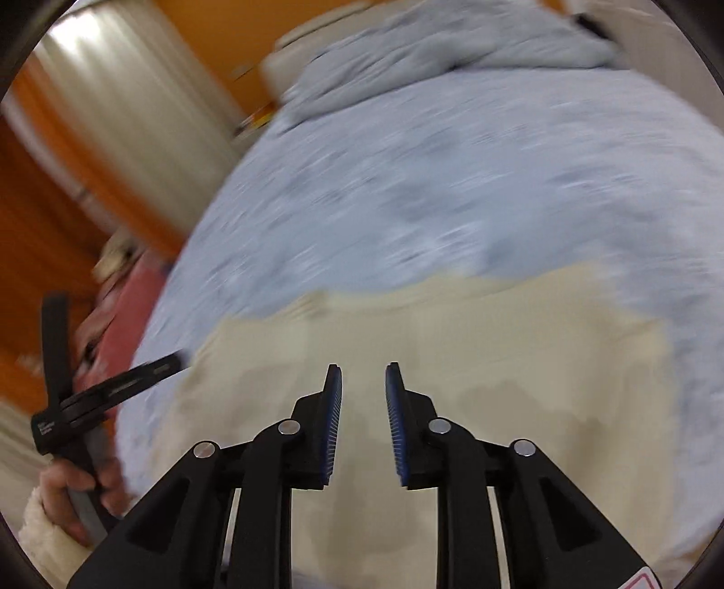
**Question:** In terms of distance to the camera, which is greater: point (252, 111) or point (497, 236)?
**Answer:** point (252, 111)

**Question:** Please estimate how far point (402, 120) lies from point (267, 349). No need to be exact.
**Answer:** approximately 56 cm

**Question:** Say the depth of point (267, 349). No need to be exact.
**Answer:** approximately 31 cm

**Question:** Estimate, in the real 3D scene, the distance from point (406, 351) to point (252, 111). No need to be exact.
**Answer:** approximately 238 cm

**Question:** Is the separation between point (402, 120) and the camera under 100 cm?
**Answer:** yes

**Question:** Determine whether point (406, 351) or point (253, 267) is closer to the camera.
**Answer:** point (406, 351)

